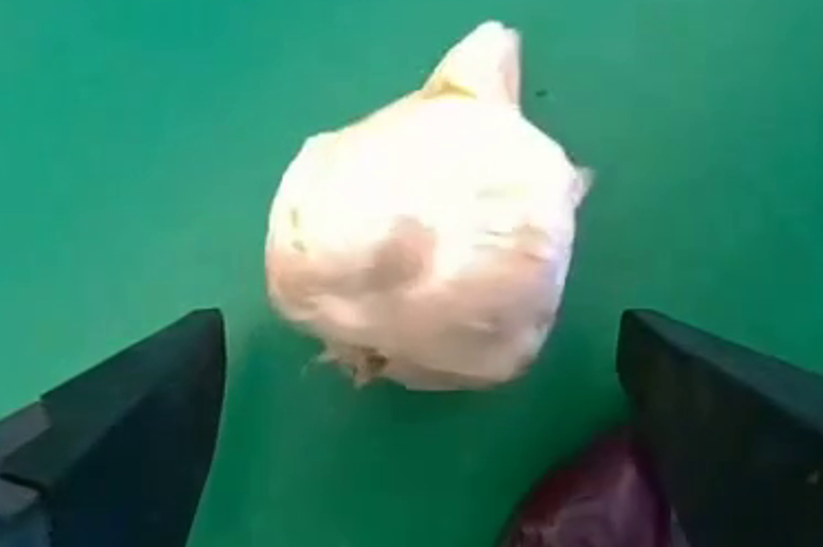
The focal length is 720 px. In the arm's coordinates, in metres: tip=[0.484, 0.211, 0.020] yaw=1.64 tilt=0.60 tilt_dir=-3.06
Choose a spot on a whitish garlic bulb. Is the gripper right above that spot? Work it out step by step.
Whitish garlic bulb: at (424, 256)
Going straight down, the gripper lands at: (425, 354)
Error right in the picture ≈ -0.001 m
Error up in the picture ≈ 0.011 m
Picture right, in the arm's axes = (cos(yaw), sin(yaw)) = (cos(1.64), sin(1.64)) = (-0.069, 0.998)
Picture up, in the arm's axes = (-sin(yaw), cos(yaw)) = (-0.998, -0.069)
Move = error right × picture right + error up × picture up = -0.001 × (-0.069, 0.998) + 0.011 × (-0.998, -0.069) = (-0.011, -0.002) m
Goal = tip + move = (0.484, 0.211) + (-0.011, -0.002) = (0.473, 0.209) m
Distance to move = √((-0.011)² + (-0.002)²) = 0.011 m
Lined up (within 0.02 m)? 0.011 < 0.02, so yes
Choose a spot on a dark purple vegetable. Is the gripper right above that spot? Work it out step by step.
Dark purple vegetable: at (585, 537)
Going straight down, the gripper lands at: (425, 354)
Error right in the picture ≈ 0.023 m
Error up in the picture ≈ -0.027 m
Picture right, in the arm's axes = (cos(yaw), sin(yaw)) = (cos(1.64), sin(1.64)) = (-0.069, 0.998)
Picture up, in the arm's axes = (-sin(yaw), cos(yaw)) = (-0.998, -0.069)
Move = error right × picture right + error up × picture up = 0.023 × (-0.069, 0.998) + (-0.027) × (-0.998, -0.069) = (0.025, 0.025) m
Goal = tip + move = (0.484, 0.211) + (0.025, 0.025) = (0.509, 0.236) m
Distance to move = √(0.025² + 0.025²) = 0.035 m
Lined up (within 0.02 m)? 0.035 ≥ 0.02, so no
